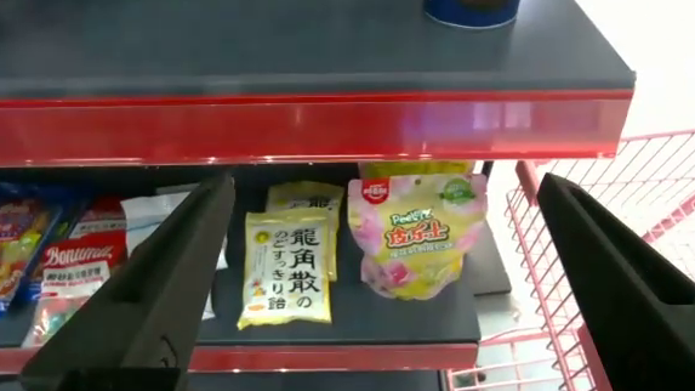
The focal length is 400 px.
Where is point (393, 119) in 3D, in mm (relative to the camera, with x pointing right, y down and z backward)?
(30, -50, -261)

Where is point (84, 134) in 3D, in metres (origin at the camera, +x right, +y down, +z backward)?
(-0.180, -0.042, -0.270)

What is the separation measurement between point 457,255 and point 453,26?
346 millimetres

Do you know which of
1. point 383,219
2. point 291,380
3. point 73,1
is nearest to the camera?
point 73,1

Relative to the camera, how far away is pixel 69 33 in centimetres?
29.1

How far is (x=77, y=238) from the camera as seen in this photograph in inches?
25.21

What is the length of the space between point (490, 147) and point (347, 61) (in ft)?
0.37

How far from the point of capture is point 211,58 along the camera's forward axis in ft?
0.87

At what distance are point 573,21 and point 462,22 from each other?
3.22 inches

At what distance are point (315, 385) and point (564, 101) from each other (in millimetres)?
796

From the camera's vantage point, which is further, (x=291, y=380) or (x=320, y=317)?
(x=291, y=380)

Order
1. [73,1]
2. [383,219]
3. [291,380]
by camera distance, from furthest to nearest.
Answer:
1. [291,380]
2. [383,219]
3. [73,1]

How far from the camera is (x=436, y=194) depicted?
494 mm

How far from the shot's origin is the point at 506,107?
25.5 centimetres

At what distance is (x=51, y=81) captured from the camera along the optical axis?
0.25 m

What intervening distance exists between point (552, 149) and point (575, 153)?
1.5cm

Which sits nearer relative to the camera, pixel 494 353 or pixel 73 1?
pixel 73 1

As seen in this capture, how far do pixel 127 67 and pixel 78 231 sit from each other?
0.52 meters

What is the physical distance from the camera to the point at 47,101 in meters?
0.26

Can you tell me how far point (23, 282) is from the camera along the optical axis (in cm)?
61.2

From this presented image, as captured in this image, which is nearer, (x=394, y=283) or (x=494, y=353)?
(x=394, y=283)

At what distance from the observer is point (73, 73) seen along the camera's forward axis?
258 mm

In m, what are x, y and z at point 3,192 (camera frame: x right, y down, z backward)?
(-0.620, -0.005, -0.712)
